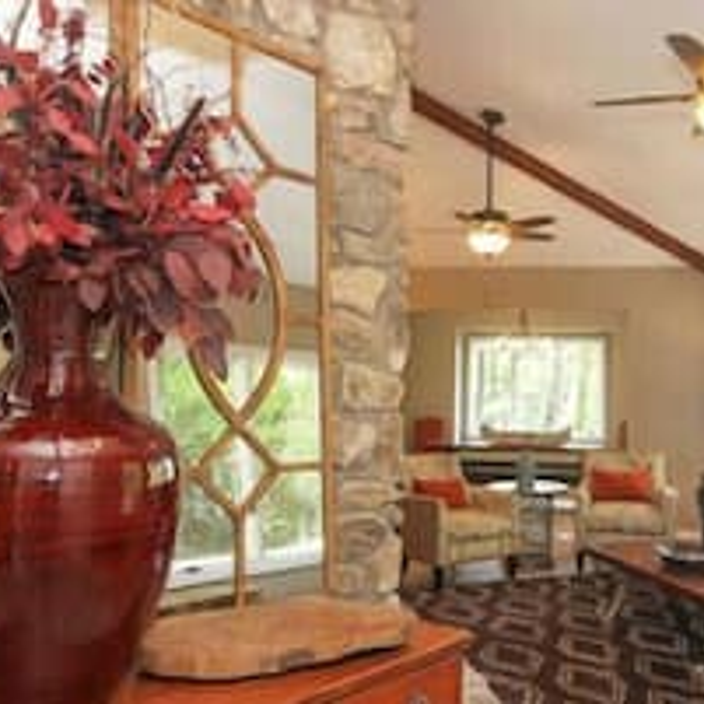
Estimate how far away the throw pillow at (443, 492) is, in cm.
687.5
